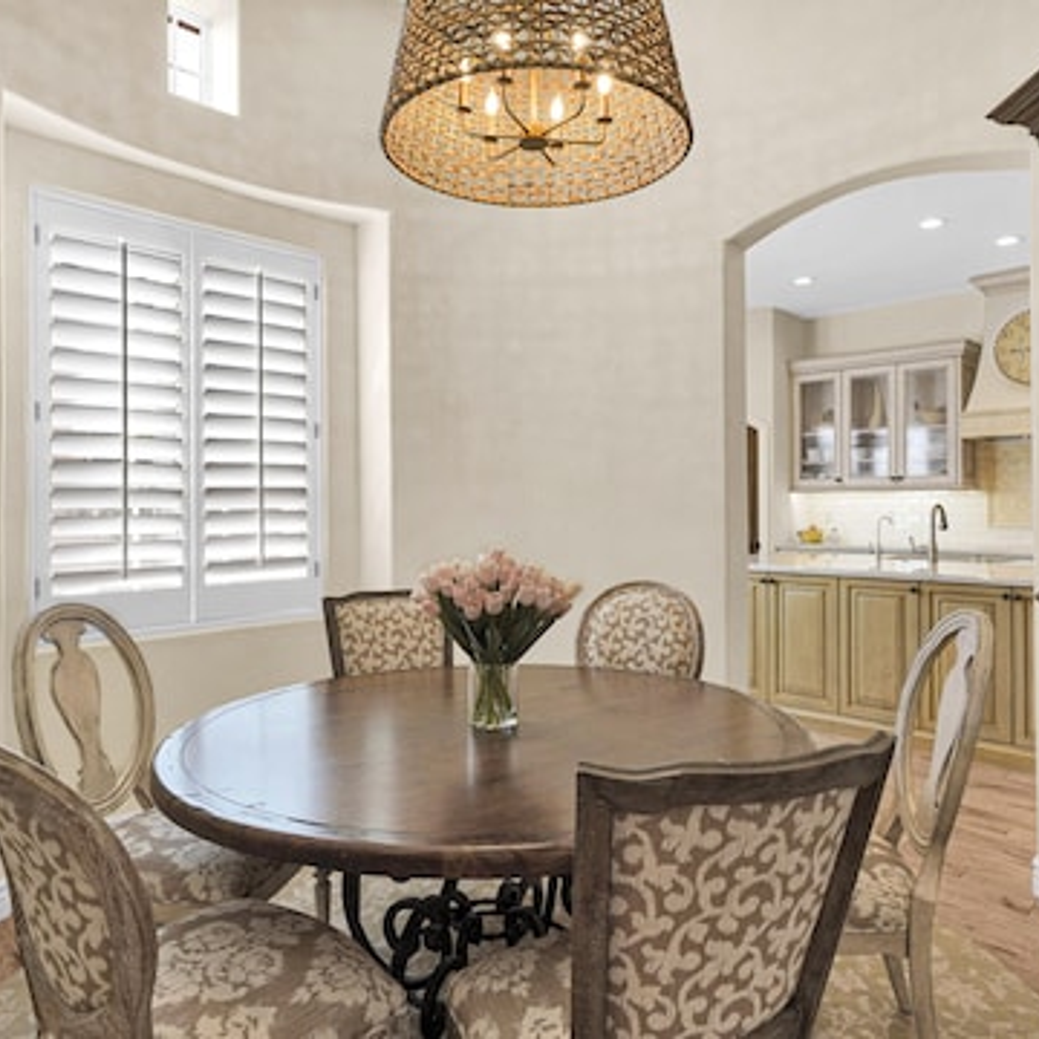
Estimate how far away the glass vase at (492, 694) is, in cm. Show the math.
Edges: (494, 663), (494, 732)
Physical size ≈ 15.6 cm
Apparent size = 732 - 663 = 69 px
Focal length ≈ 900 px
Distance = focal length × physical size / apparent size = 900 × 15.6 / 69 = 203.5 cm
